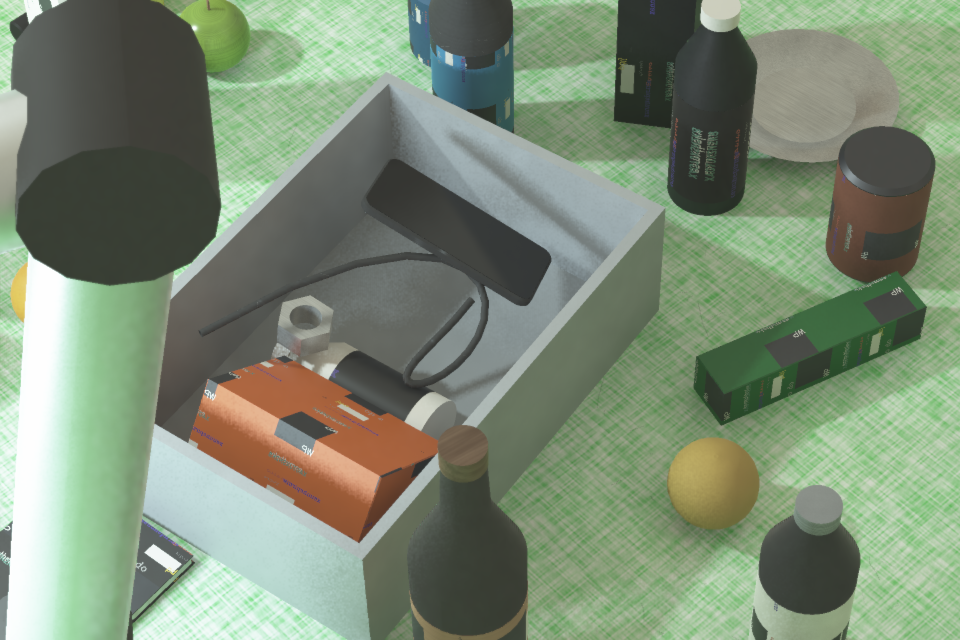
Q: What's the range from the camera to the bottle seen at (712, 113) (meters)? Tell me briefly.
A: Somewhere near 1.78 m.
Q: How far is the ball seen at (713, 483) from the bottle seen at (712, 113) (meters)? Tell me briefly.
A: I'd say 0.32 m.
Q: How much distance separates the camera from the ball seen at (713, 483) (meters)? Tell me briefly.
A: Around 1.62 m.
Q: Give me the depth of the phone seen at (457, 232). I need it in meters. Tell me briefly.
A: It's 1.73 m away.
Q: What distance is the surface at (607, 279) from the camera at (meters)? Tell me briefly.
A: Depth: 1.67 m.
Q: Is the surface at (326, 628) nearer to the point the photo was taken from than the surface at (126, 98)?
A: no
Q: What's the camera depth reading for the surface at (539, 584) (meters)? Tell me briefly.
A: It's roughly 1.64 m from the lens.
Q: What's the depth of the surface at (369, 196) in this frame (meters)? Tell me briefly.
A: I'd say 1.71 m.
